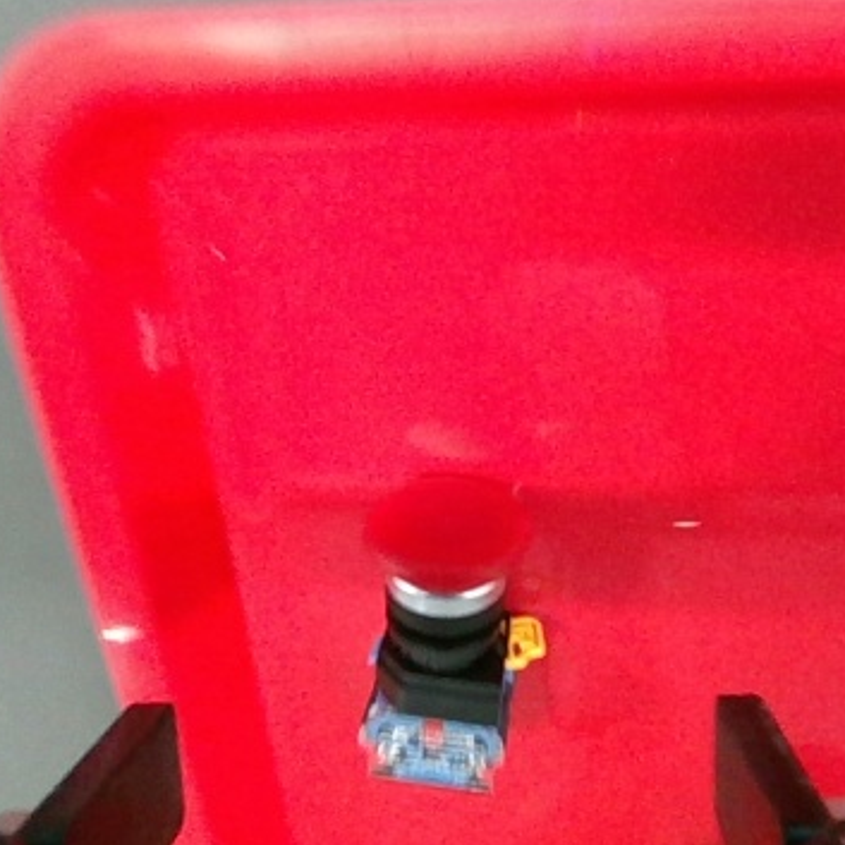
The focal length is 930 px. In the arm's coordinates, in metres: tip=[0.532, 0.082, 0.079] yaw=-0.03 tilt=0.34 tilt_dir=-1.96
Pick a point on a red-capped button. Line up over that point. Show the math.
Red-capped button: pixel (446, 532)
Going straight down, the gripper lands at: (497, 568)
Error right in the image ~ -0.015 m
Error up in the image ~ 0.001 m
Image right, in the arm's axes = (cos(yaw), sin(yaw)) = (cos(-0.03), sin(-0.03)) = (1.000, -0.030)
Image up, in the arm's axes = (-sin(yaw), cos(yaw)) = (0.030, 1.000)
Move = error right * image right + error up * image up = -0.015 * (1.000, -0.030) + 0.001 * (0.030, 1.000) = (-0.015, 0.001) m
New position = tip + move = (0.532, 0.082) + (-0.015, 0.001) = (0.517, 0.083) m
Distance to move = sqrt((-0.015)**2 + 0.001**2) = 0.015 m
Lined up before the move (within 0.02 m)? 0.015 < 0.02, so yes
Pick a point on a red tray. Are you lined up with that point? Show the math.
Red tray: pixel (841, 305)
Going straight down, the gripper lands at: (497, 568)
Error right in the image ~ 0.076 m
Error up in the image ~ 0.060 m
Image right, in the arm's axes = (cos(yaw), sin(yaw)) = (cos(-0.03), sin(-0.03)) = (1.000, -0.030)
Image up, in the arm's axes = (-sin(yaw), cos(yaw)) = (0.030, 1.000)
Move = error right * image right + error up * image up = 0.076 * (1.000, -0.030) + 0.060 * (0.030, 1.000) = (0.078, 0.058) m
New position = tip + move = (0.532, 0.082) + (0.078, 0.058) = (0.610, 0.140) m
Distance to move = sqrt(0.078**2 + 0.058**2) = 0.097 m
Lined up (within 0.02 m)? 0.097 >= 0.02, so no
